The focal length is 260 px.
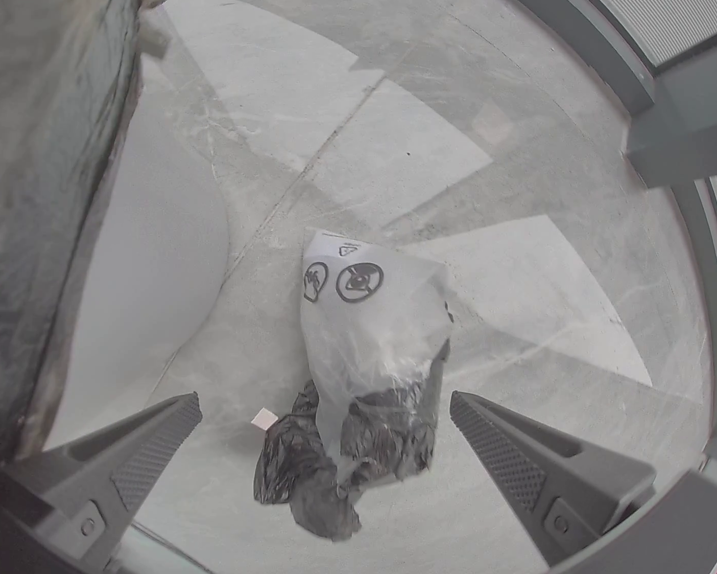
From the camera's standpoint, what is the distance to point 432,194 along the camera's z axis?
0.656ft

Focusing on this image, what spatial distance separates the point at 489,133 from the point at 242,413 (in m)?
0.32

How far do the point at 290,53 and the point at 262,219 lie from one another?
152mm

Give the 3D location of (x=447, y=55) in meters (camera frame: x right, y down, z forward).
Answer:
(0.092, -0.211, 0.192)

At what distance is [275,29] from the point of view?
167 millimetres

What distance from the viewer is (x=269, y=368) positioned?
0.19m

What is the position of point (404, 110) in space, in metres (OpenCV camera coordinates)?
(0.042, -0.143, 0.192)

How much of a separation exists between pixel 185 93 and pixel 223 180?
9.7cm

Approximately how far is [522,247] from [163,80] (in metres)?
0.35

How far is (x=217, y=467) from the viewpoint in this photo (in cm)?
19.2

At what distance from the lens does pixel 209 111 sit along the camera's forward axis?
168 millimetres

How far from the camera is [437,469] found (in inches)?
8.70

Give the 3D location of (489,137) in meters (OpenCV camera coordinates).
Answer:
(0.119, -0.127, 0.203)

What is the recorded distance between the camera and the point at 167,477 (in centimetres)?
18.6

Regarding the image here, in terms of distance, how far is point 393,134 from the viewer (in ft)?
0.63

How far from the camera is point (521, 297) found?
217 mm

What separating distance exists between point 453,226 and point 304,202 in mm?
118

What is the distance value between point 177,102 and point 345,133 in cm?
15.1
